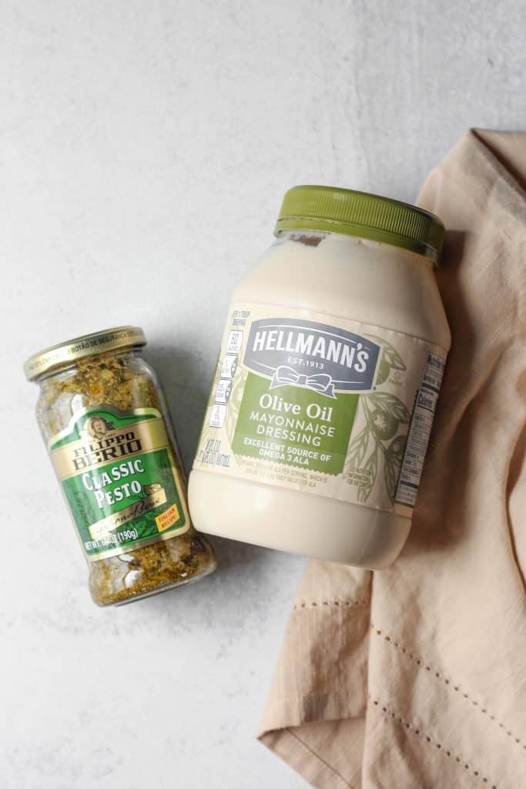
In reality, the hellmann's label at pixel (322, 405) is 10.1 cm wide.
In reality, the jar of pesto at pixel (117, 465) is 5.9 cm wide.
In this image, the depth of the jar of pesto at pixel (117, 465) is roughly 59.0 cm.
